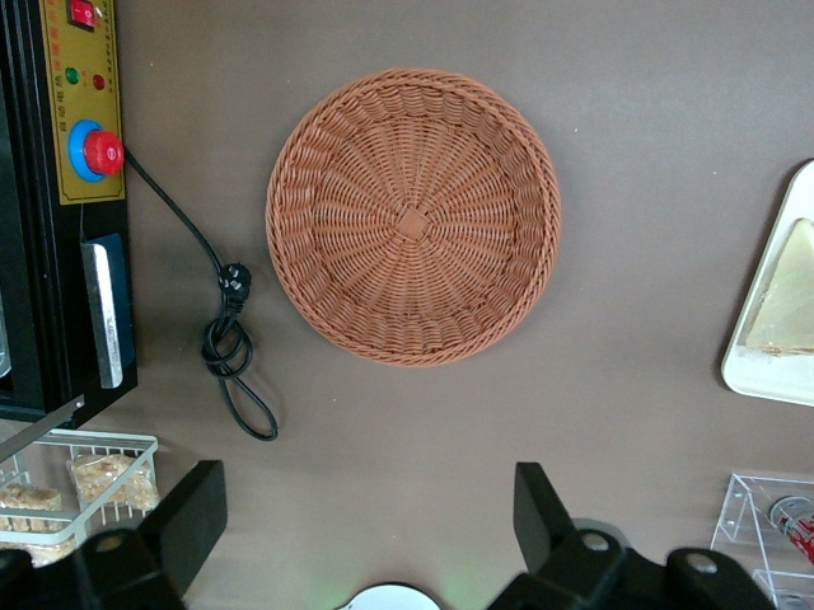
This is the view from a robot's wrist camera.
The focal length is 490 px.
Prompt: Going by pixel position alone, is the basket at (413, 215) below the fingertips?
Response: No.

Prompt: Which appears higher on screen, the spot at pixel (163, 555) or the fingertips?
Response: The fingertips are higher in the 2D image.

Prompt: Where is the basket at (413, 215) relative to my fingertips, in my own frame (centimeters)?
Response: The basket at (413, 215) is 1.8 centimeters right, 9.3 centimeters up and 38.3 centimeters forward.

